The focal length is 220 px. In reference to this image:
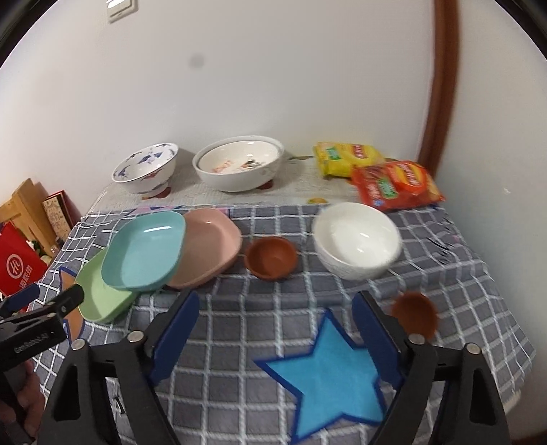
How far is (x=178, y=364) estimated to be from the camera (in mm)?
210

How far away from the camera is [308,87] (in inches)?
18.04

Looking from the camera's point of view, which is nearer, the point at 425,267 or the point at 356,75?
the point at 425,267

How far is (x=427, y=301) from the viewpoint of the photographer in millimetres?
224

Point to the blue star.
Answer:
[329,380]

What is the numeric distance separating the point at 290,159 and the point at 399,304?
1.429ft

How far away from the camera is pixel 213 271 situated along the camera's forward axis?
281mm

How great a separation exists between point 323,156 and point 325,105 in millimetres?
146

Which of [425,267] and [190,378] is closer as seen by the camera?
[190,378]

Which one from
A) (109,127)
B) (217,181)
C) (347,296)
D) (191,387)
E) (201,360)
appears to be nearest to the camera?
(191,387)

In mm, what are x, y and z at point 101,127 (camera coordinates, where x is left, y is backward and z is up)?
(502, -459, 286)

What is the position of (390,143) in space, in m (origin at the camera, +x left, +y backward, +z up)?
(-0.338, -0.552, 0.232)

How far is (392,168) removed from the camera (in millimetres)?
389

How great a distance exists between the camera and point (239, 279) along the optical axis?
0.304 meters

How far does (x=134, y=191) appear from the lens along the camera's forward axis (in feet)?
1.409

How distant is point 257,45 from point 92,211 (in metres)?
0.572

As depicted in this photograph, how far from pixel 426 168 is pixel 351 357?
2.003 ft

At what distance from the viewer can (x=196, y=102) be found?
1.540 ft
